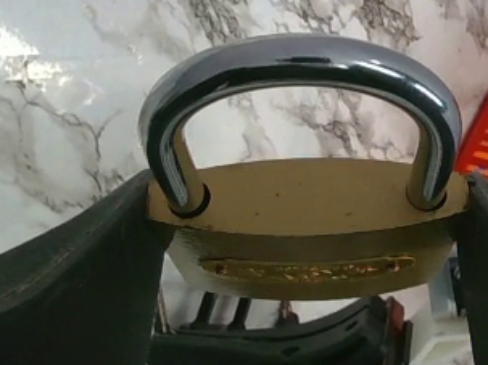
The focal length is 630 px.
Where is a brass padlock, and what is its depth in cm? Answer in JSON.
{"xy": [301, 229], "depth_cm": 13.3}
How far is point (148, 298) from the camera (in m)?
0.122
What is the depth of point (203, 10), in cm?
35.1
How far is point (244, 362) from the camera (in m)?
0.308
